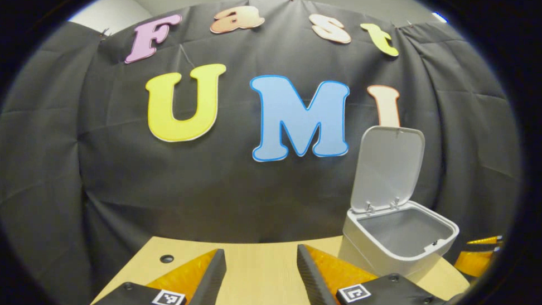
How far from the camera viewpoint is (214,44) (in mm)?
579

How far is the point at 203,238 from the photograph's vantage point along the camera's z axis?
0.607 m

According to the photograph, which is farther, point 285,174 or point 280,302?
point 285,174

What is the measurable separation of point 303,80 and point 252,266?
778 millimetres

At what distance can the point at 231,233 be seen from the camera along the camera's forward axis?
62.2 centimetres

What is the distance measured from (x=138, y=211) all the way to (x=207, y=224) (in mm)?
322

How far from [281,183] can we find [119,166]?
66.3 cm

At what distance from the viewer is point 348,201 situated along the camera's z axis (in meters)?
0.685

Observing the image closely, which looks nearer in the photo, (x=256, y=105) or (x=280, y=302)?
(x=280, y=302)

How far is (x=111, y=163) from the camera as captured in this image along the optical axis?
0.516 meters

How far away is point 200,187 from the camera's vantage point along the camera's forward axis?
59.1 cm

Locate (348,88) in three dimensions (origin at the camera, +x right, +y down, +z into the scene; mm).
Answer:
(320, -305, 643)

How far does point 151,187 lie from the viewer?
0.559 metres

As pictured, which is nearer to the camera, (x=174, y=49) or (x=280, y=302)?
(x=280, y=302)

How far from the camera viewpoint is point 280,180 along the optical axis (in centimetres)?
63.4

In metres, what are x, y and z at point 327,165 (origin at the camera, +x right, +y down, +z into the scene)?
(0.213, 0.053, 0.652)

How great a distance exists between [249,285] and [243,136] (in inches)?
22.05
